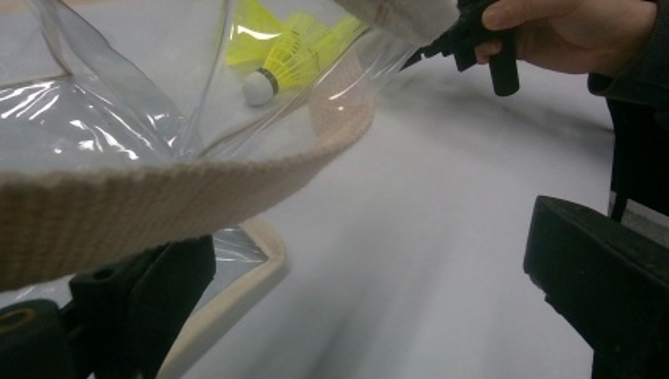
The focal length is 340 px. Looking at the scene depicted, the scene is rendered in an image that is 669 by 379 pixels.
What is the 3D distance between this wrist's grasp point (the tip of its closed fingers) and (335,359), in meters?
0.07

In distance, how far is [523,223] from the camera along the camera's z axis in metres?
0.23

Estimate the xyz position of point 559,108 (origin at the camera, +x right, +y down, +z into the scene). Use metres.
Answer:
(0.247, -0.090, 0.374)

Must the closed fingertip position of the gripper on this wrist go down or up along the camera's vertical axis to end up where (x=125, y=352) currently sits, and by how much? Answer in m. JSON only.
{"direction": "down", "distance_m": 0.022}

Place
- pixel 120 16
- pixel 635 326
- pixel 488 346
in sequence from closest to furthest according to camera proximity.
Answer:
pixel 635 326
pixel 488 346
pixel 120 16

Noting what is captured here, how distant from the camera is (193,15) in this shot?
37.7cm

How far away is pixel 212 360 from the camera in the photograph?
13.8 cm

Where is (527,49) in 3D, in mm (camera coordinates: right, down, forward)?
(177, -128, 311)

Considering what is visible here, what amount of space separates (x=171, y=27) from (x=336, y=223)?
0.949 feet

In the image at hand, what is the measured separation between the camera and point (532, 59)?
1.035 ft

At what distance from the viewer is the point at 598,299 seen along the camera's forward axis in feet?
0.22

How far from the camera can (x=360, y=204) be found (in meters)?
0.22

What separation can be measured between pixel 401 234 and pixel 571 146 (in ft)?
0.74

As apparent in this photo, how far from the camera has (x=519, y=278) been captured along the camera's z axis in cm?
19.7

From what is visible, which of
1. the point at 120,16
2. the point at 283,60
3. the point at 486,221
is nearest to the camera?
the point at 486,221

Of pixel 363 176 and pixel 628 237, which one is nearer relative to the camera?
pixel 628 237

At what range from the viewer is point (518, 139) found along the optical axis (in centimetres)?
30.8

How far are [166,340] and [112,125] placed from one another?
0.21 meters

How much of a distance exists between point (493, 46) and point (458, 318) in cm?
23.9

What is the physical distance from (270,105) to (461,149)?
0.525 feet

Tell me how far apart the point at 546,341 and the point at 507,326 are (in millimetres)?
20

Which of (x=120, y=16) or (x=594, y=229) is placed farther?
(x=120, y=16)

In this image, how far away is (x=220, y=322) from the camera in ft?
0.48

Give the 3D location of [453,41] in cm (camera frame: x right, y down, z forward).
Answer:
(9.8, -12.3, 28.2)

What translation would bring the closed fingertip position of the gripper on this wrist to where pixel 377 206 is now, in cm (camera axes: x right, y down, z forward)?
(1.8, 0.3, 10.5)

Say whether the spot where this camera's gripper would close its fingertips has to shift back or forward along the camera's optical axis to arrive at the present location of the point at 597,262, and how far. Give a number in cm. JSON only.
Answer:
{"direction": "back", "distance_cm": 4.5}
